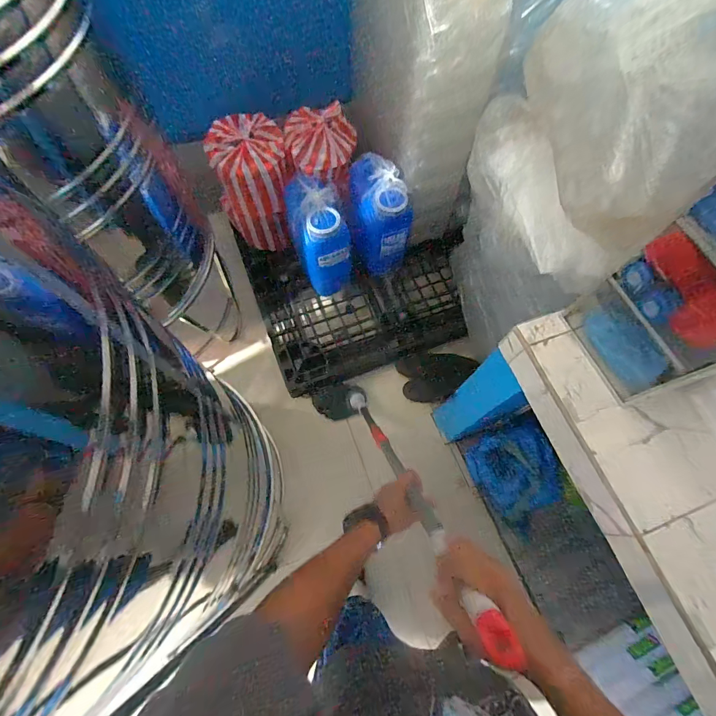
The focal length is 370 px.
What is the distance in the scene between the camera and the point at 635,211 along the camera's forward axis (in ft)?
2.154

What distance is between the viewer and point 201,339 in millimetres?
1536

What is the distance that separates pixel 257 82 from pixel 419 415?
5.167 ft

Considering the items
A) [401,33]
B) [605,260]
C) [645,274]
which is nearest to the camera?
[645,274]

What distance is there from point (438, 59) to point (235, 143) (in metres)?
0.811

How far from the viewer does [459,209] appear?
1.490 meters

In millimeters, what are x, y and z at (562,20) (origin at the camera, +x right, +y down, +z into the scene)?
(465, -768, 845)

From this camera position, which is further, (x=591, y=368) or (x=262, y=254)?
(x=262, y=254)

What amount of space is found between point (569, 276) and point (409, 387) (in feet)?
3.423

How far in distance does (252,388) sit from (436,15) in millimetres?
1489

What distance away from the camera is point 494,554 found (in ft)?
4.905

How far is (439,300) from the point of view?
171.6 cm

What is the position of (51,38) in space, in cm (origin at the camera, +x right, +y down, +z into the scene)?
(-60.5, -63.0, 73.2)

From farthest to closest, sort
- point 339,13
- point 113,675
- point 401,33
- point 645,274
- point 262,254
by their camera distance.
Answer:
point 262,254 → point 339,13 → point 401,33 → point 645,274 → point 113,675

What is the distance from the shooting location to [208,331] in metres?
1.559

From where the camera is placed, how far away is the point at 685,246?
0.578m

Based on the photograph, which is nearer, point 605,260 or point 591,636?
point 605,260

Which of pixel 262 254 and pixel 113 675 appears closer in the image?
pixel 113 675

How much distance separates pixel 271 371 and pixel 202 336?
0.392m

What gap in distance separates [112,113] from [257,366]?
109.3 centimetres

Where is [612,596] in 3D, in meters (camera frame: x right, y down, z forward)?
(0.923, 0.865, 1.345)

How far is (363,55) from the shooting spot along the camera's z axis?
1.320 m

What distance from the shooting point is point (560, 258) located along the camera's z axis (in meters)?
0.786
